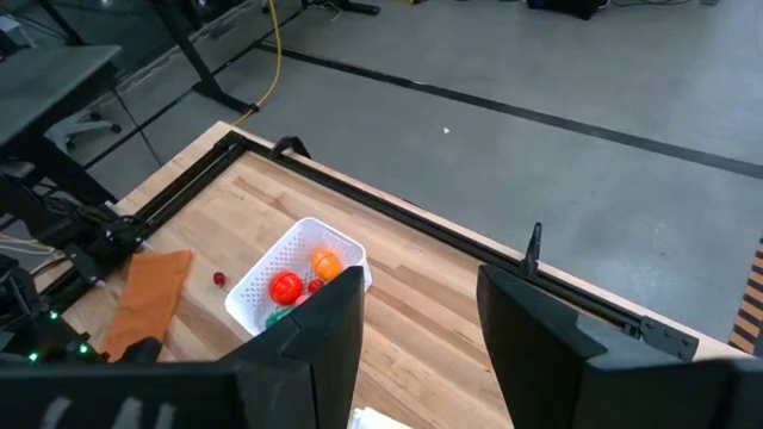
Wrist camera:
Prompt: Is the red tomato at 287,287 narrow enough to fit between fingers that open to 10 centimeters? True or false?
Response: true

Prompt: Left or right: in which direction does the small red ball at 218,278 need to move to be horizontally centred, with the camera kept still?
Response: right

